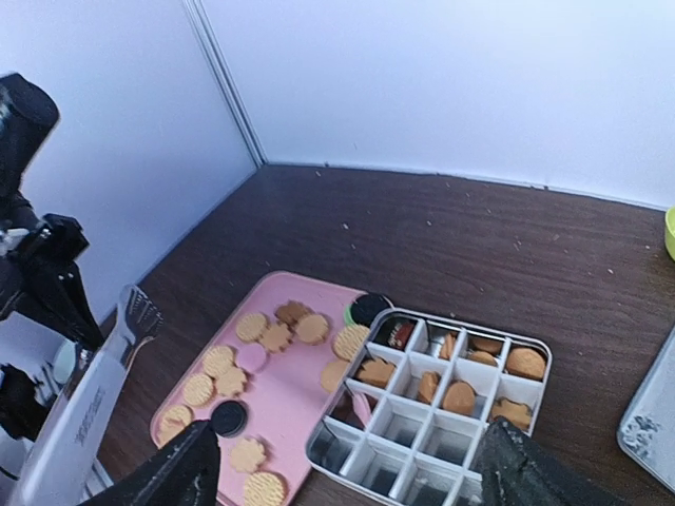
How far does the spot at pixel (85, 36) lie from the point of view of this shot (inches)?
Approximately 19.0 in
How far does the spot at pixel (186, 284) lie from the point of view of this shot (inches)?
Approximately 23.7 in
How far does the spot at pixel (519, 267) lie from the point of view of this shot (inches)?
Approximately 16.9 in
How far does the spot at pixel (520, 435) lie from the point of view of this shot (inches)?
Approximately 2.9 in
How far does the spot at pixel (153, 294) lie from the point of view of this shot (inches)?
Approximately 23.8 in
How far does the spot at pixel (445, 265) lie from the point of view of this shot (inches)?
Approximately 18.5 in
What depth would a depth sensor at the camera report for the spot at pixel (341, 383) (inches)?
Approximately 12.7 in
